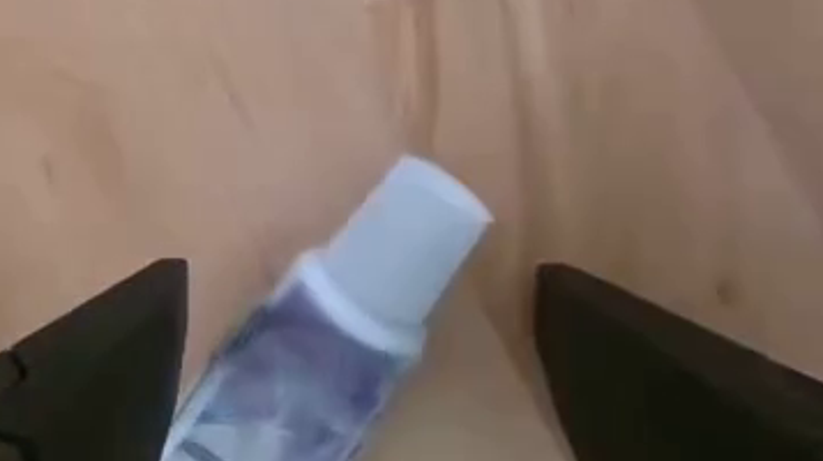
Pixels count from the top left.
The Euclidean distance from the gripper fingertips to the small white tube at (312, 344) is 12 millimeters.
